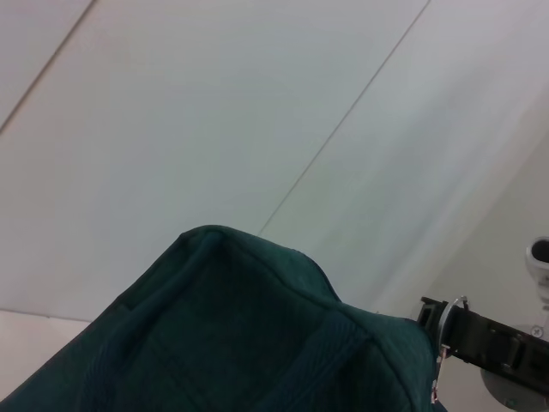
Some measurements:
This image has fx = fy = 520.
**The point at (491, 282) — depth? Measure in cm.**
It's about 149.0 centimetres away.

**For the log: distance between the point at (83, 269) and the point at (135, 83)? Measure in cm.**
I get 18.8 centimetres.

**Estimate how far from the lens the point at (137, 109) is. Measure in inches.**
Somewhere near 16.7 inches.

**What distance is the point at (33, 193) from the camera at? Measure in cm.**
It's roughly 40.6 centimetres from the lens.

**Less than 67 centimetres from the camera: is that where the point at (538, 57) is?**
Nope.

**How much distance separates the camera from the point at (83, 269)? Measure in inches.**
Close to 19.3 inches.

